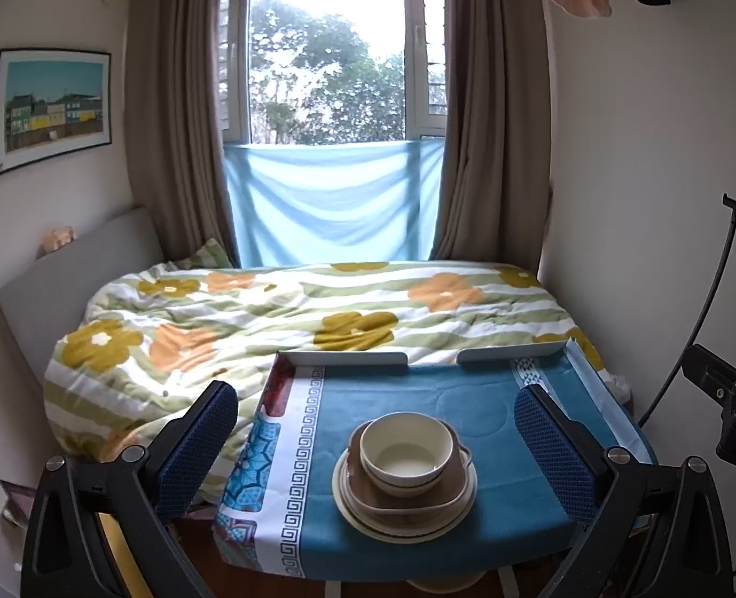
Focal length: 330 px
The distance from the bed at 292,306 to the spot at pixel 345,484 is 96.3 centimeters.
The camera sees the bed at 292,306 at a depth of 125.8 centimeters.
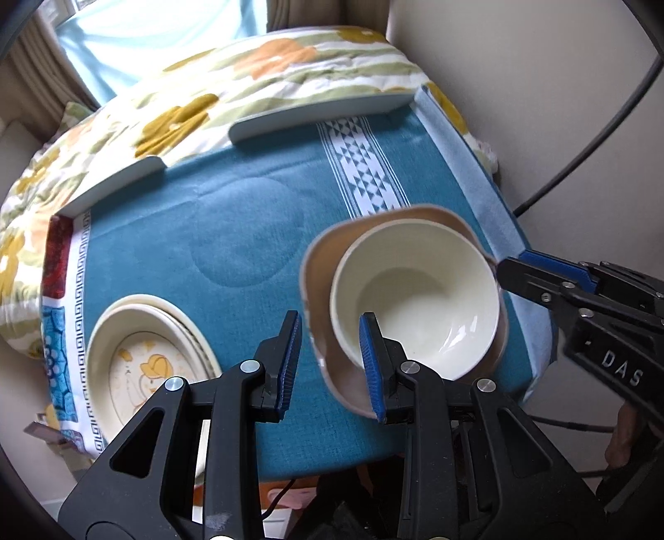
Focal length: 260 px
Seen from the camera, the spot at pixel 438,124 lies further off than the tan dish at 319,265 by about 10.2 centimeters.
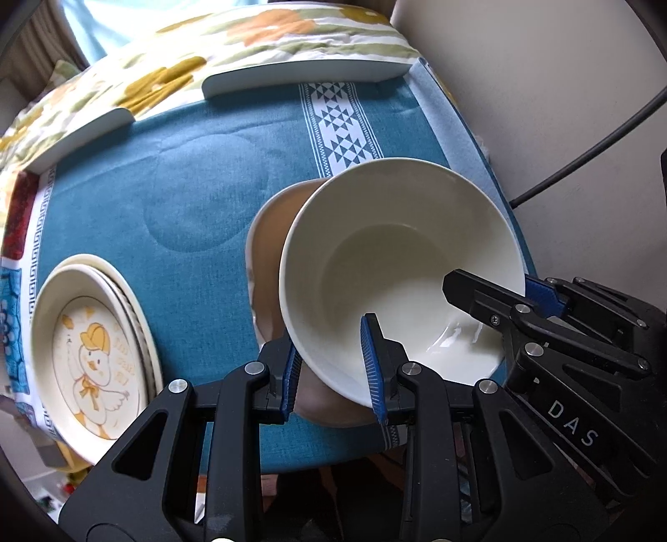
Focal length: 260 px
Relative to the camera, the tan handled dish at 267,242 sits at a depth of 14.2 centimeters.
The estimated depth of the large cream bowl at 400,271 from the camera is 14.9 centimeters.
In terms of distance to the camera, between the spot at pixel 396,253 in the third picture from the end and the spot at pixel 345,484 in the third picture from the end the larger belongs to the spot at pixel 396,253 in the third picture from the end.
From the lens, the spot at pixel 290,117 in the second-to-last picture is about 29.5 centimeters away.
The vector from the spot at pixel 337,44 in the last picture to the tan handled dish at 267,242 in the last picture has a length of 78.5 centimeters.
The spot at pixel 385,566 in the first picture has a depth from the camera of 31.8 centimeters.
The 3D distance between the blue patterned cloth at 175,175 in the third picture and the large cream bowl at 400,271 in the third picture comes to 22.5 centimeters.
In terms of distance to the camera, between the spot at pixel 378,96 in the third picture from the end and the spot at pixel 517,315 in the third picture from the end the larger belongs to the spot at pixel 378,96 in the third picture from the end.
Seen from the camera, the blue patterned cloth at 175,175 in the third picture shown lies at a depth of 21.2 centimeters.
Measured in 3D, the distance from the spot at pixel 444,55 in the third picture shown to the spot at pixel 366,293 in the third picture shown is 96.7 centimeters.
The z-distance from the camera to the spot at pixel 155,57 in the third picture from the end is 107.7 centimeters.
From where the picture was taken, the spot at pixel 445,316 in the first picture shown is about 115.4 centimeters away.
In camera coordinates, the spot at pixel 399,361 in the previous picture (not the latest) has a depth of 7.9 centimeters.
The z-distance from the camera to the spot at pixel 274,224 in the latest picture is 14.5 centimeters.
